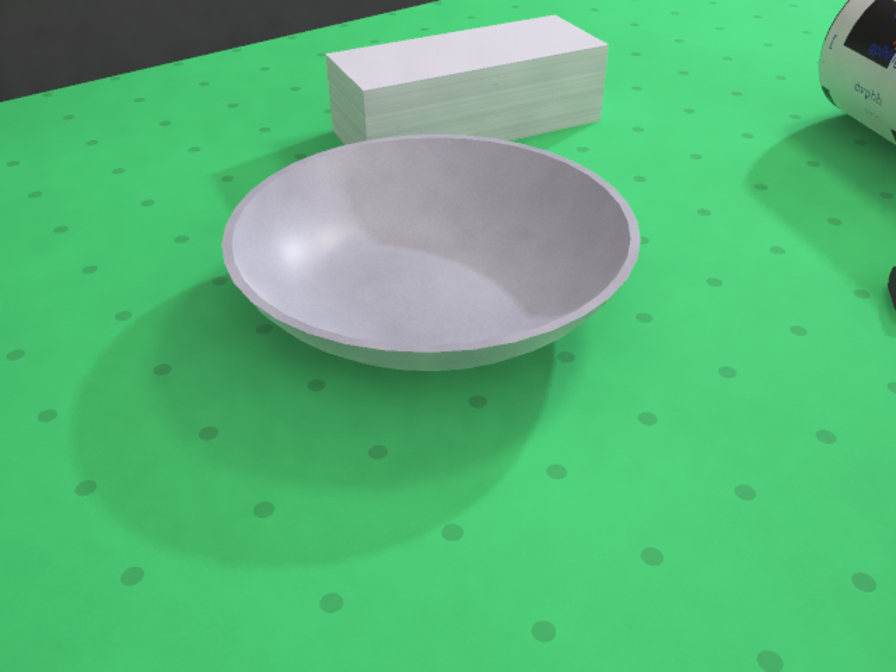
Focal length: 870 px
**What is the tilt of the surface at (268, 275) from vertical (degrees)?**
45°.

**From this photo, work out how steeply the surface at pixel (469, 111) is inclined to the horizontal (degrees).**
90°.

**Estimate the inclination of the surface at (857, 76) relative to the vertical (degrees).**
4°.

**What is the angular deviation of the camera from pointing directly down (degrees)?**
52°.

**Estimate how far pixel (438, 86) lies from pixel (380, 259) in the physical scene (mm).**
95 mm.

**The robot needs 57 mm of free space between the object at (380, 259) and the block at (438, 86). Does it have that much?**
No.

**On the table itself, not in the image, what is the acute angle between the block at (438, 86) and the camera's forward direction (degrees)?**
65°.

